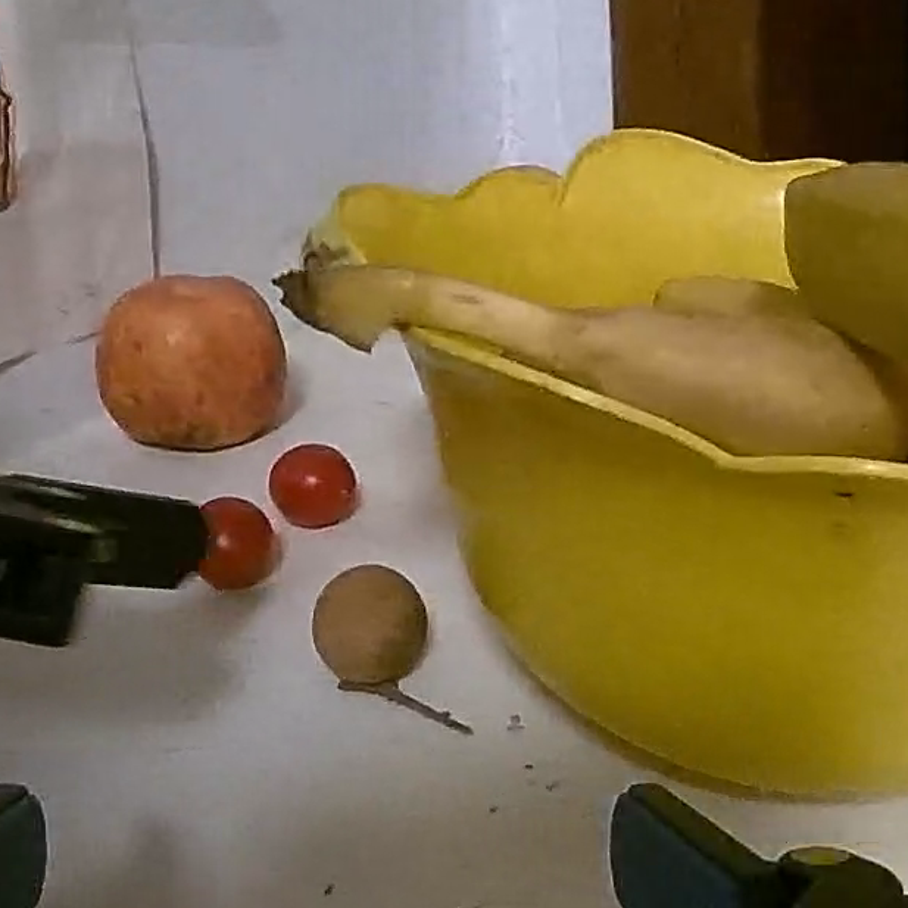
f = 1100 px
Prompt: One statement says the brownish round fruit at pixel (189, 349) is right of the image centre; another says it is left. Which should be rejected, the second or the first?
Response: The first

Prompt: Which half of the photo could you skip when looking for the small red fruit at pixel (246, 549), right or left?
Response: Right

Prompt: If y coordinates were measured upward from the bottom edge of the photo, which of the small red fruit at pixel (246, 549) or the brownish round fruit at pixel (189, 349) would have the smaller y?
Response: The small red fruit

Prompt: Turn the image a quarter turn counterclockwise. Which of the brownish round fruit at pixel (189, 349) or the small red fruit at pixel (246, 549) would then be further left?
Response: The brownish round fruit

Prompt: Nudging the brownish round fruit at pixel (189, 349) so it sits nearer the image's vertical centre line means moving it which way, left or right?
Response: Right

